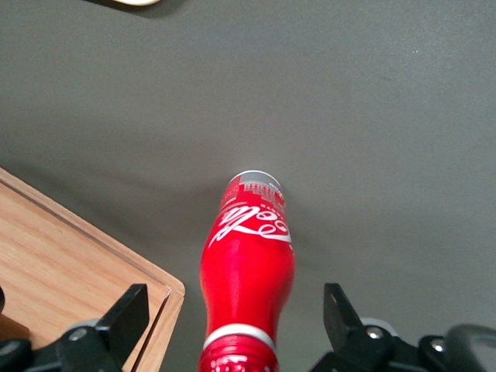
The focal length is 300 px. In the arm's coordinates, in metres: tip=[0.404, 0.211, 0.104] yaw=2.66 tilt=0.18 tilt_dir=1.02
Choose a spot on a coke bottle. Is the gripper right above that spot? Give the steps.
Coke bottle: pixel (249, 266)
Going straight down, the gripper lands at: (242, 204)
Error right in the picture: about 0.010 m
Error up in the picture: about 0.020 m (measured parallel to the ground, though from here the point appears below the landing spot)
Picture right, in the arm's axes = (cos(yaw), sin(yaw)) = (cos(2.66), sin(2.66)) = (-0.886, 0.463)
Picture up, in the arm's axes = (-sin(yaw), cos(yaw)) = (-0.463, -0.886)
Move = error right * picture right + error up * picture up = 0.010 * (-0.886, 0.463) + 0.020 * (-0.463, -0.886) = (-0.018, -0.013) m
New position = tip + move = (0.404, 0.211) + (-0.018, -0.013) = (0.386, 0.198) m
Distance to move = sqrt((-0.018)^2 + (-0.013)^2) = 0.022 m
Lined up (within 0.02 m)? 0.022 >= 0.02, so no
